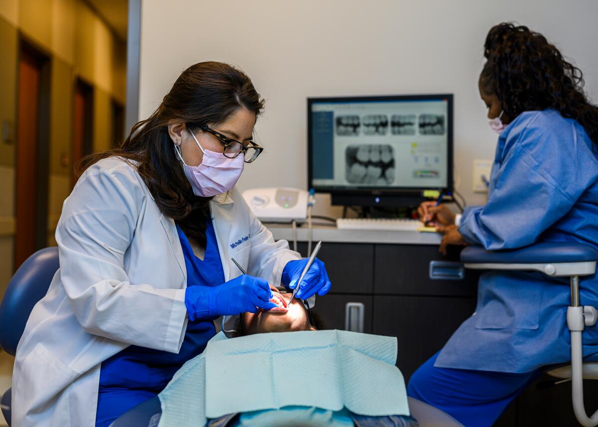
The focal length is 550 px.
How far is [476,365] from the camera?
1457 mm

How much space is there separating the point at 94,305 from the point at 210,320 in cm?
31

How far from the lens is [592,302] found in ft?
4.51

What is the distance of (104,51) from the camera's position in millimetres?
5988

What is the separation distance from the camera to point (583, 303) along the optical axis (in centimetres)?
138

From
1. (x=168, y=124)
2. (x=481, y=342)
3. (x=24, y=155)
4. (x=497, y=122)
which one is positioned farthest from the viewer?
(x=24, y=155)

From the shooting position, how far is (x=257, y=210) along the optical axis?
2.10 m

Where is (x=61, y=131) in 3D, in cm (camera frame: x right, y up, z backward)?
(-202, 69, -467)

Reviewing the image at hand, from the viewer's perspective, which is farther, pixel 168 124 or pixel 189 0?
pixel 189 0

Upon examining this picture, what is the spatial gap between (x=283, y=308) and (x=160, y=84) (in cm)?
167

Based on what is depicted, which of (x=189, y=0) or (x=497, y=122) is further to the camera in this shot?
(x=189, y=0)

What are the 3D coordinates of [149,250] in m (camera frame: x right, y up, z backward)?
(-0.31, -0.08, -1.12)

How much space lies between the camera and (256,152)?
4.38ft

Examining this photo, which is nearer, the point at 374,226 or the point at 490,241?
the point at 490,241

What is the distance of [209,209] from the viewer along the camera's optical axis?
1.38 meters

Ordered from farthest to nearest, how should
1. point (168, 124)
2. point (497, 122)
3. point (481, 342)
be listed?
point (497, 122)
point (481, 342)
point (168, 124)

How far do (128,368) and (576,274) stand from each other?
1.04m

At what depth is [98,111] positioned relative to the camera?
18.9 ft

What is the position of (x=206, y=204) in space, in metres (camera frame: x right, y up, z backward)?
(-0.23, 0.02, -1.36)

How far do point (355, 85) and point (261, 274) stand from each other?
1245mm

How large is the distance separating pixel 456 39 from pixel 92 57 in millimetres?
4216

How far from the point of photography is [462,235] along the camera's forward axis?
63.1 inches

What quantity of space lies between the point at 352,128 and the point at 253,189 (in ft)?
1.66
